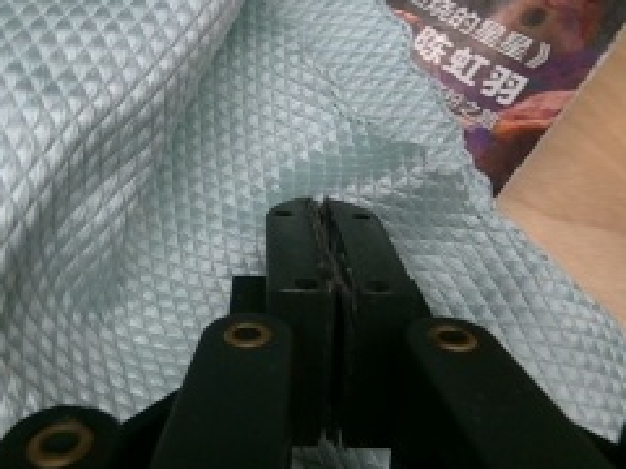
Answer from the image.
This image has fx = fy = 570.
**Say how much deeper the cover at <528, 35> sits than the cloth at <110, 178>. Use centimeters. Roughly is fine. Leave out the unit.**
4

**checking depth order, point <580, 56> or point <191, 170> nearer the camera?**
point <191, 170>

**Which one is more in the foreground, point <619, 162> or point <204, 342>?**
point <204, 342>

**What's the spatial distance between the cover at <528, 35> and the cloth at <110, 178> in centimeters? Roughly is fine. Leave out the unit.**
10

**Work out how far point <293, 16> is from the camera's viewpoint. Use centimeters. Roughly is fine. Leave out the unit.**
12

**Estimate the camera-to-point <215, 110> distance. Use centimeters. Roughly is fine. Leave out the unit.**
11

